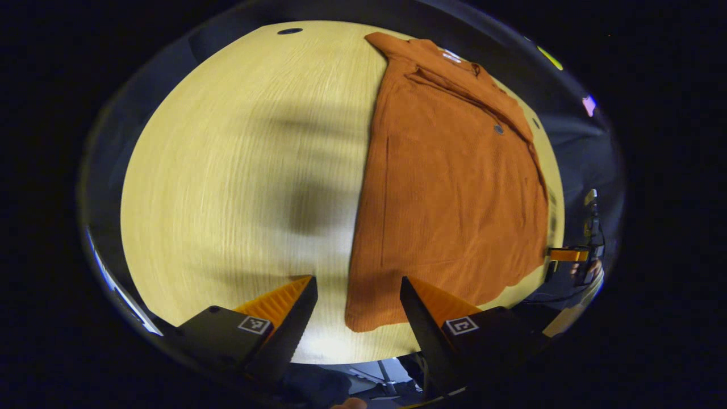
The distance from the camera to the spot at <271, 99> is 143 mm.
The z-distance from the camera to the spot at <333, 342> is 152 mm.
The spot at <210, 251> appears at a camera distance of 133 mm.
